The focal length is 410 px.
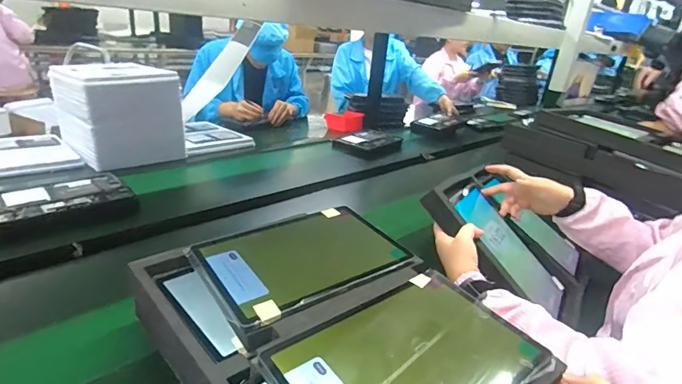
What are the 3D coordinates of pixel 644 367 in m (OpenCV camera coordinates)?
(0.301, 0.174, 0.405)

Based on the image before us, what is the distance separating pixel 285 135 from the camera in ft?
5.111

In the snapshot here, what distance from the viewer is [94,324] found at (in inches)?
21.21

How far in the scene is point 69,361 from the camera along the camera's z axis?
0.506 metres

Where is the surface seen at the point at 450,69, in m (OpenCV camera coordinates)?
(0.652, -0.734, 2.445)

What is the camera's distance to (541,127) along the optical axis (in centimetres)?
97.2

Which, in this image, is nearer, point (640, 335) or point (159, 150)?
point (640, 335)

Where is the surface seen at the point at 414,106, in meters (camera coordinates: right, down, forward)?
(0.466, -0.538, 2.586)

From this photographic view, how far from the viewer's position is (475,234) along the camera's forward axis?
59.7 centimetres

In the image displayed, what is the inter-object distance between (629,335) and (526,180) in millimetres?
310

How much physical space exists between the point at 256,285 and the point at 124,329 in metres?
0.221

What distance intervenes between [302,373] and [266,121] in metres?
1.332

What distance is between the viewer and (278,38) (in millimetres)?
1427

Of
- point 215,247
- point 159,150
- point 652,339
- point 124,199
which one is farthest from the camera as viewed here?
point 159,150

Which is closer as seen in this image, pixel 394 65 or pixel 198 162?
pixel 198 162

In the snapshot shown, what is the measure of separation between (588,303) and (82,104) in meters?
1.161

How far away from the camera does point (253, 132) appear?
1.490m

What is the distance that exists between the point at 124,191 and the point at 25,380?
0.498 meters

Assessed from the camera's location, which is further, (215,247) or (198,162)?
(198,162)

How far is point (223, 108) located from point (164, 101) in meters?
0.492

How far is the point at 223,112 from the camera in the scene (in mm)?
1565

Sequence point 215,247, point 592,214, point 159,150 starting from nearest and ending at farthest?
point 215,247, point 592,214, point 159,150

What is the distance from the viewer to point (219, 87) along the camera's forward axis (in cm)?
132.4
